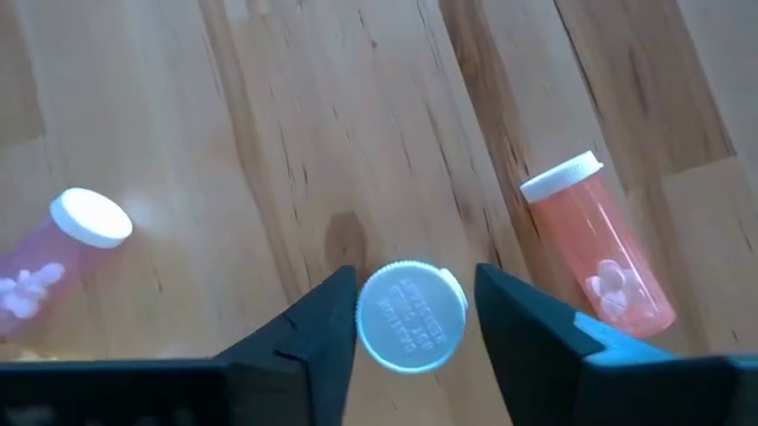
A speaker who always confuses left and right asks for 'the left one' of the white cap at <411, 301> and the red-orange bottle at <566, 194> in this picture. Which do they actually want, the red-orange bottle at <566, 194> or the white cap at <411, 301>? the red-orange bottle
For a viewer looking at a mirror reflection of this photo, which item sits on the right-hand side, the white cap at <411, 301> or the red-orange bottle at <566, 194>? the white cap
When rendering a z-buffer whose values increase with distance from the camera, which has the larger value, the white cap at <411, 301> or the red-orange bottle at <566, 194>? the red-orange bottle
Using the usual image convention with the origin at the top-left corner, which has a smaller row index: the white cap at <411, 301> or the red-orange bottle at <566, 194>? the red-orange bottle
In a depth visualization where nearer surfaces are drawn brighter, which would appear darker, the white cap at <411, 301> or the red-orange bottle at <566, 194>? the red-orange bottle
